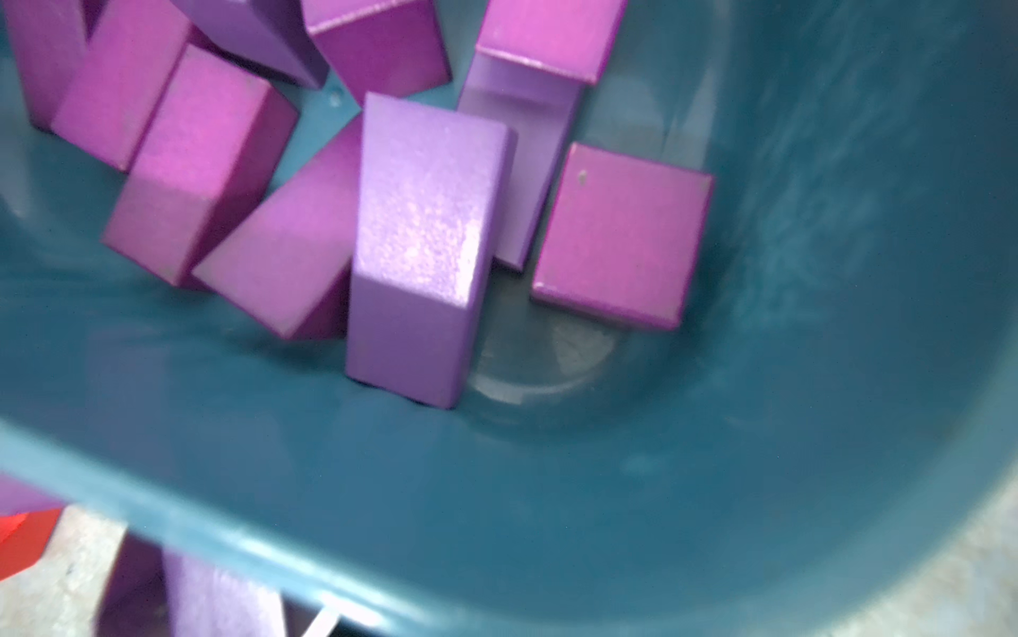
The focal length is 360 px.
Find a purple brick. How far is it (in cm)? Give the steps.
Position in the image: (436, 160)
Opposite edges: (386, 388), (443, 110)
Size in pixels = sqrt((443 - 386)^2 + (388 - 110)^2) = 284 px
Real size ≈ 6.4 cm
Distance = focal length * real size / size in pixels = 360 * 6.4 / 284 = 8.1 cm
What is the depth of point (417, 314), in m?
0.087
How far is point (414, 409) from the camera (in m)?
0.091
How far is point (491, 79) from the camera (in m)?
0.091
